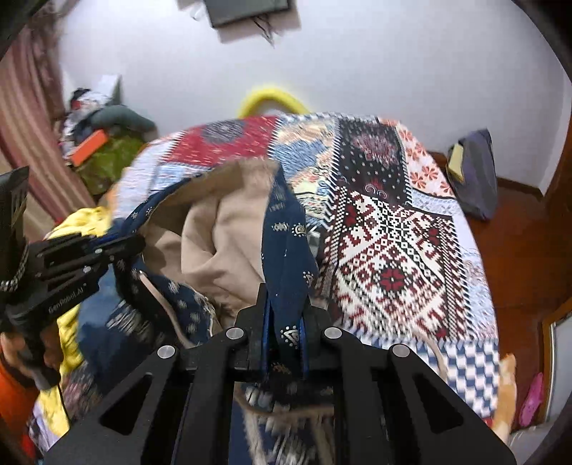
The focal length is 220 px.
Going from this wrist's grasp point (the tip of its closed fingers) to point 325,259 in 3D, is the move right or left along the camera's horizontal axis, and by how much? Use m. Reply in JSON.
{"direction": "right", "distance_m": 0.057}

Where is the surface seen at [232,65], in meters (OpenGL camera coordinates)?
(-0.241, 0.871, -0.846)

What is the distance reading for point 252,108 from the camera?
40.14 inches

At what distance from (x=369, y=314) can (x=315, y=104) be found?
1053 millimetres

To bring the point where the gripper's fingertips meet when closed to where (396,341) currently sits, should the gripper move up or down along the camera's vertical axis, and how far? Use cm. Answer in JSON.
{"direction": "down", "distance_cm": 8.3}

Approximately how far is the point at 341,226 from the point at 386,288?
0.104m

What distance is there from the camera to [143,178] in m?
0.396

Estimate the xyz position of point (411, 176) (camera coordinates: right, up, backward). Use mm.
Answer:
(244, 113, -345)

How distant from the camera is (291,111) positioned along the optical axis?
3.276ft

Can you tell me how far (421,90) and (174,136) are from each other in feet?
3.547

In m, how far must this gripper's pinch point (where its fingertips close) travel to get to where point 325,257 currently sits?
0.157

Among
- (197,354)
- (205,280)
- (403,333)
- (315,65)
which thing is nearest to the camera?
(197,354)

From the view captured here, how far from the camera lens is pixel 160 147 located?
1.466 feet

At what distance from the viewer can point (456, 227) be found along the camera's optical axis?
11.00 inches

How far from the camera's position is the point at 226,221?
0.157 meters

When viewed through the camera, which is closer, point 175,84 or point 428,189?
point 428,189

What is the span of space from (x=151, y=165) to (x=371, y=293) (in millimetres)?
487

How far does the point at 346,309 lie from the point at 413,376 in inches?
7.99

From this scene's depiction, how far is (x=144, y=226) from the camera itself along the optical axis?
0.160 m

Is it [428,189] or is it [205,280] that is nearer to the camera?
[205,280]

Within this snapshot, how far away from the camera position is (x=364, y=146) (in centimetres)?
35.3

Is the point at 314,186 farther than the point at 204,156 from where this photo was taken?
No

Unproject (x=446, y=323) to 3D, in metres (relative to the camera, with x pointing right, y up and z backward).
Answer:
(0.208, -0.107, -0.201)

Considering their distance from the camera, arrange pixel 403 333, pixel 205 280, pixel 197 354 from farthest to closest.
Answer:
pixel 403 333
pixel 205 280
pixel 197 354

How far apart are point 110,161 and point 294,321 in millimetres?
1513

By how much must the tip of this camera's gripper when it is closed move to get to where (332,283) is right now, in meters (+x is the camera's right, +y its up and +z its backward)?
(0.064, -0.020, -0.133)

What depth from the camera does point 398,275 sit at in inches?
10.37
